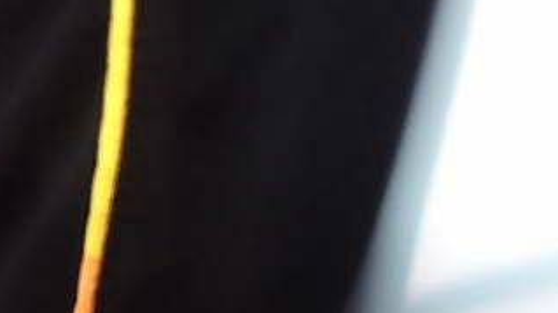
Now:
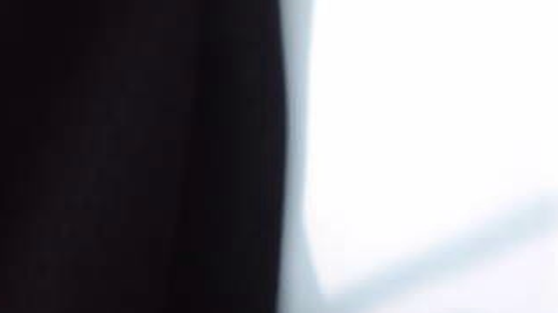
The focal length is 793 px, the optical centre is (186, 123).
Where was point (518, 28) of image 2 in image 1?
out of view
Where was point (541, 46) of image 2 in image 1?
out of view
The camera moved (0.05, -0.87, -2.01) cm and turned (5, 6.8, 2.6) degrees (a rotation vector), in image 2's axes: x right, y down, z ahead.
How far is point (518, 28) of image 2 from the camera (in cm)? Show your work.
Same point in image 1: out of view, so can't triangulate
Depth ~ 9.3 cm
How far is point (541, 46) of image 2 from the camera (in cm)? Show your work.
Same point in image 1: out of view, so can't triangulate
Depth ~ 9.2 cm
